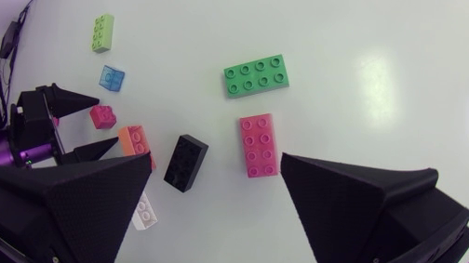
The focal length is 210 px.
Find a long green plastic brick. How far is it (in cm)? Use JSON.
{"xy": [259, 76], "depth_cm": 20.8}
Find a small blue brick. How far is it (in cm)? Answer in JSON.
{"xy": [112, 76], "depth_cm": 28.1}
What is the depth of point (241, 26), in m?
0.24
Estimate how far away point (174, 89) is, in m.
0.26
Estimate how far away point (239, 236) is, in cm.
22.5
